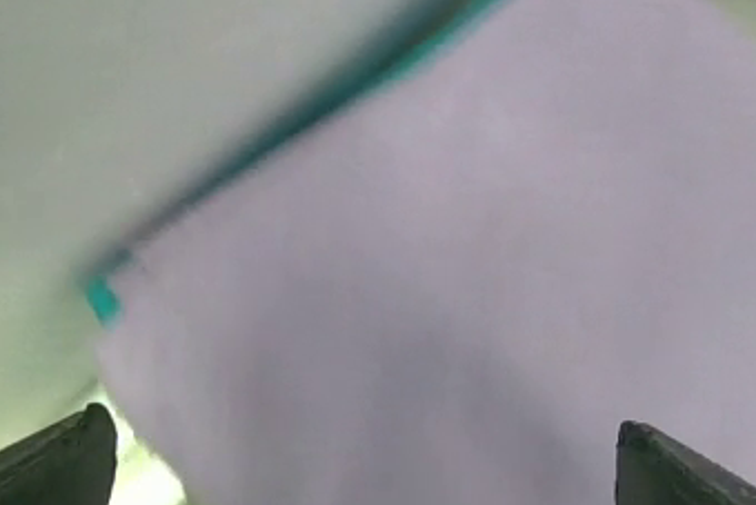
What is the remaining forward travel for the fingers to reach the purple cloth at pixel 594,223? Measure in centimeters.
approximately 10.1 cm

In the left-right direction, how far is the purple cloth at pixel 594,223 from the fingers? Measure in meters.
right: 0.061 m

